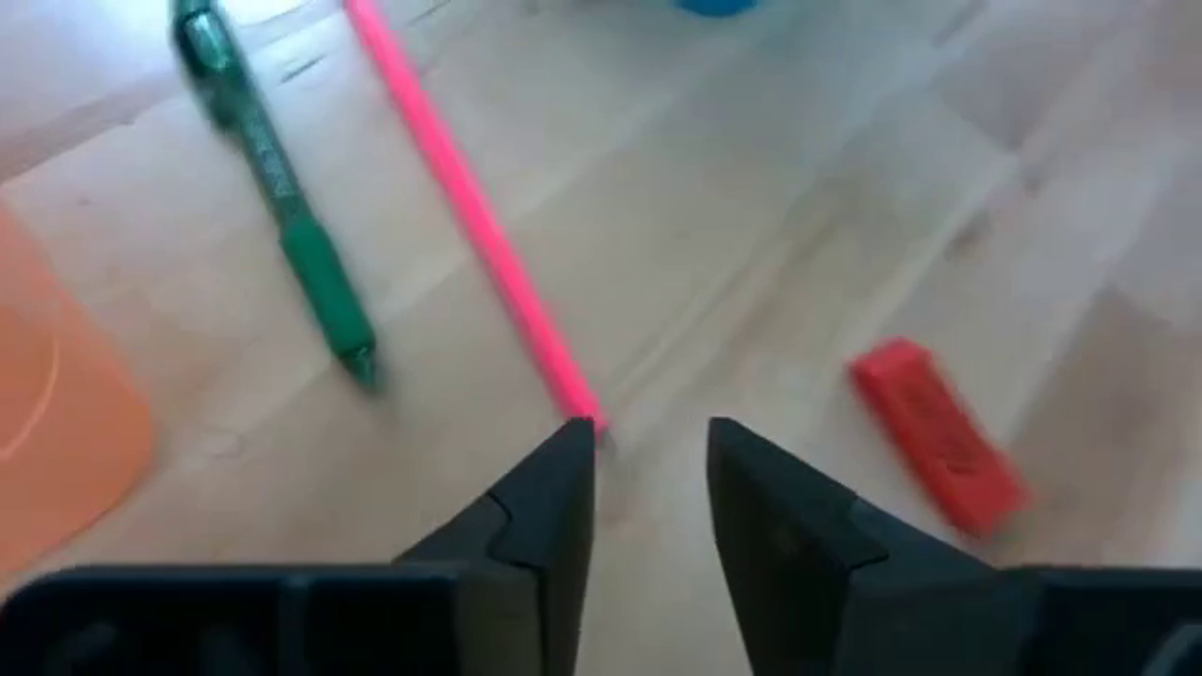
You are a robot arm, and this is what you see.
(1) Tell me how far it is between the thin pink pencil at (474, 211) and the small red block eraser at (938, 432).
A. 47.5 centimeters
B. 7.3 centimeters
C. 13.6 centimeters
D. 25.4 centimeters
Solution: C
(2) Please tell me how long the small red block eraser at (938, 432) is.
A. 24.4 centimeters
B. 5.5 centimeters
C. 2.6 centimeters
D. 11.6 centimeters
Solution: B
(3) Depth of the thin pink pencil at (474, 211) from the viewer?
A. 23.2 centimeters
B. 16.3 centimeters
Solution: B
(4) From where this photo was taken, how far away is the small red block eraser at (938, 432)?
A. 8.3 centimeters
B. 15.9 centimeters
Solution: B
